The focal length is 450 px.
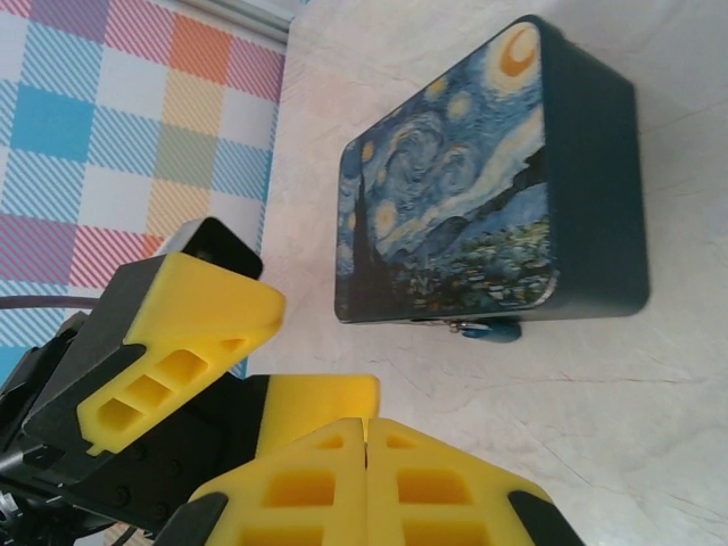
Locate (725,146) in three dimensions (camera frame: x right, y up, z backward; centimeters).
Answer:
(15.6, 5.5, -18.8)

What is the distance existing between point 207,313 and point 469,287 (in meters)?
0.124

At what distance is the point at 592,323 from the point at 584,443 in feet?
0.199

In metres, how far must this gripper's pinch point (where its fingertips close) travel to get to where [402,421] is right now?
0.273

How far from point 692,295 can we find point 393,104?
0.304 meters

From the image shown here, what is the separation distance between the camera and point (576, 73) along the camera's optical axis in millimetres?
191

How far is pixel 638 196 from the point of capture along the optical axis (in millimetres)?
211

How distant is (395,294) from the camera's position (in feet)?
0.827

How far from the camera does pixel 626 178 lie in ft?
0.674

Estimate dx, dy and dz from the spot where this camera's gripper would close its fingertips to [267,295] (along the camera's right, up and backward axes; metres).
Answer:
(-0.027, 0.029, -0.034)

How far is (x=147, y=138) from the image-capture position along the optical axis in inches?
26.44

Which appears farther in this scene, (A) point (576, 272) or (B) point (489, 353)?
(B) point (489, 353)

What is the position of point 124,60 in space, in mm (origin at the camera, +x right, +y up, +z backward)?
(-346, 316, -654)

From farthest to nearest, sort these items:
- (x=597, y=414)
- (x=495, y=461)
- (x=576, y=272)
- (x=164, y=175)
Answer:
1. (x=164, y=175)
2. (x=495, y=461)
3. (x=597, y=414)
4. (x=576, y=272)

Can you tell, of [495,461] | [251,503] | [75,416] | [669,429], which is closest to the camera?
[251,503]

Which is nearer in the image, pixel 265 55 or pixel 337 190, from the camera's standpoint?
pixel 337 190

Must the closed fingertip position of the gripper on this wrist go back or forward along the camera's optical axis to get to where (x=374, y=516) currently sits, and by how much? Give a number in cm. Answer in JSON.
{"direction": "back", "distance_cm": 3.4}

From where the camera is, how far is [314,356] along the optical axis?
1.626 feet

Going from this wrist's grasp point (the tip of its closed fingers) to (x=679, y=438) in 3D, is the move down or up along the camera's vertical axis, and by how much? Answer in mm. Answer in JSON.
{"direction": "down", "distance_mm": 35}

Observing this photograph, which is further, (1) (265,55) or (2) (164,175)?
(1) (265,55)

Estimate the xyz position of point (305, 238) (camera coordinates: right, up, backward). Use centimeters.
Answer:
(-6.6, 4.5, -55.3)

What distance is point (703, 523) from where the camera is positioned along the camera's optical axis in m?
0.180

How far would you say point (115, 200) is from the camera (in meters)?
0.650

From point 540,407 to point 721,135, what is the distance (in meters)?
0.156

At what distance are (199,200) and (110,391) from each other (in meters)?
0.644

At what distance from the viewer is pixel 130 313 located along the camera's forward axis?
4.68 inches

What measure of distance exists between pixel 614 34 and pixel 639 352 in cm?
16.7
